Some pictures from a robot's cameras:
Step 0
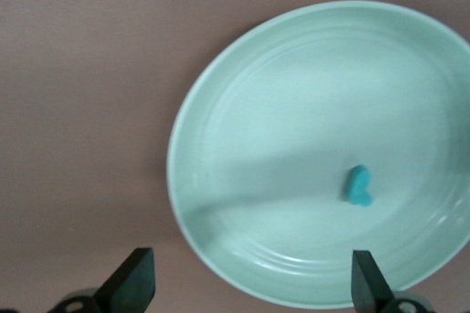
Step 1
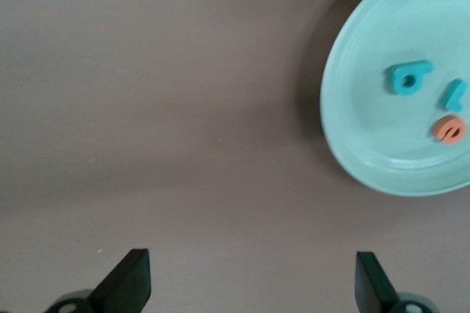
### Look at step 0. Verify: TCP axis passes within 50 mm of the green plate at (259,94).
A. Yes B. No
B

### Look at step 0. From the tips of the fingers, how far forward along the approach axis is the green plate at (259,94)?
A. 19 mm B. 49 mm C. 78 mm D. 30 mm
B

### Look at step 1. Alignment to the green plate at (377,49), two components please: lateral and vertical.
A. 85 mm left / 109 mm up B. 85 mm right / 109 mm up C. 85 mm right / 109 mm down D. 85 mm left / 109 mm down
B

